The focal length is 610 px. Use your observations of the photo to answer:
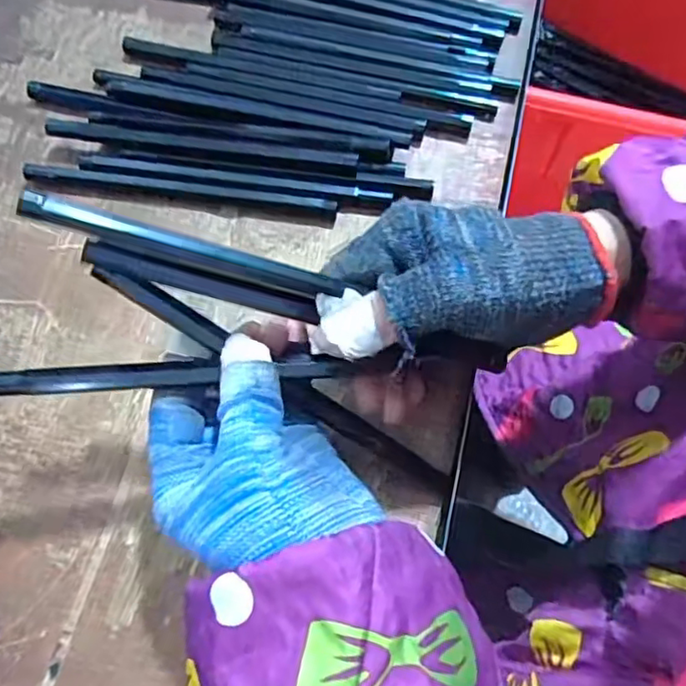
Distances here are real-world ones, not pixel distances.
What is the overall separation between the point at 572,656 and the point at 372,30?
39.5cm

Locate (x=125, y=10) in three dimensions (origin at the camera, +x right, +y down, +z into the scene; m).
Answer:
(-0.153, -0.234, 0.430)

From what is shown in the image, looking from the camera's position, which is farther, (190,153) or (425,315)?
(190,153)

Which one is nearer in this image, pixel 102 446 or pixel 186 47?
pixel 102 446

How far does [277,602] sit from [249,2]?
38.9 centimetres

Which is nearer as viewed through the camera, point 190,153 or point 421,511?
point 421,511

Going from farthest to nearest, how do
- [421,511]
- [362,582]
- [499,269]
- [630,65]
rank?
[630,65] → [421,511] → [499,269] → [362,582]

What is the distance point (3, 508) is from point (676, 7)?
126.2 centimetres

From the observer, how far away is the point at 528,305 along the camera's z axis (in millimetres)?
240

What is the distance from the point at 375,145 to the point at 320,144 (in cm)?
3.3

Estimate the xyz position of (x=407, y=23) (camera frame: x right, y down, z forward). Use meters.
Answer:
(0.044, -0.217, 0.415)

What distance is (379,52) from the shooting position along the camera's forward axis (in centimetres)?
40.4

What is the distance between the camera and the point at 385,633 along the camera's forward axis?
0.192 meters

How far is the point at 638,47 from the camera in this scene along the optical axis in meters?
1.128

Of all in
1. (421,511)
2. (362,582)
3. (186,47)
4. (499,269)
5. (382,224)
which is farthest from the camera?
(186,47)

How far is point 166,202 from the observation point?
0.364 meters

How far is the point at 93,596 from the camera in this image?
0.281 metres

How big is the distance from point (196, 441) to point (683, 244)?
0.212 m

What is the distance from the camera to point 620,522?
0.314m

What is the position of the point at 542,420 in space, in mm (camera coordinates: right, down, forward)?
(140, 54, 430)

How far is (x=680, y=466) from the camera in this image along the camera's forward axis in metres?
0.300

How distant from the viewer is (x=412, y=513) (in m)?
0.299

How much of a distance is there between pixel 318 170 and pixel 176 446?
19.3 centimetres
